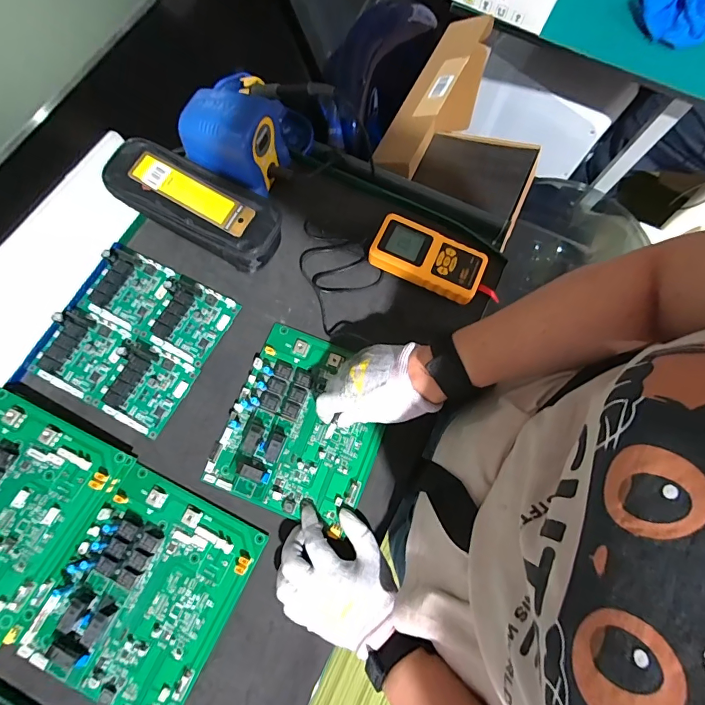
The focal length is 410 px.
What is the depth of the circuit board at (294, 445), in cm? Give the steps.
Edge pixels: (340, 348), (271, 511)
Real span ≈ 20.2 cm
Span in the image = √((340 - 271)² + (511 - 348)²) = 177 px
Distance from the camera = focal length × real span / span in the image = 410 × 20.2 / 177 = 46.8 cm
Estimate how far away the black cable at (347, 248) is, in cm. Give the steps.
Edge pixels: (304, 221), (344, 324)
Real span ≈ 14.6 cm
Span in the image = √((344 - 304)² + (324 - 221)²) = 110 px
Distance from the camera = focal length × real span / span in the image = 410 × 14.6 / 110 = 54.4 cm
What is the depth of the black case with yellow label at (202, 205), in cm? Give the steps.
Edge pixels: (112, 155), (277, 249)
Real span ≈ 24.6 cm
Span in the image = √((277 - 112)² + (249 - 155)²) = 190 px
Distance from the camera = focal length × real span / span in the image = 410 × 24.6 / 190 = 53.1 cm
